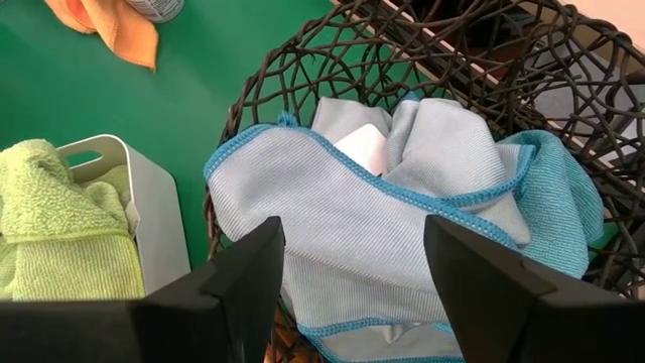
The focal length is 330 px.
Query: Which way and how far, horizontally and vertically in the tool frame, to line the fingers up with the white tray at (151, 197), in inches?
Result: 6.0 inches left; 2.0 inches down.
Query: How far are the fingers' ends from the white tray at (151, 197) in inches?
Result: 8.8 inches.
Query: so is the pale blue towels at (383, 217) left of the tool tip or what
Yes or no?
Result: No.
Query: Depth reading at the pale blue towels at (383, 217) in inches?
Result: 6.4 inches.
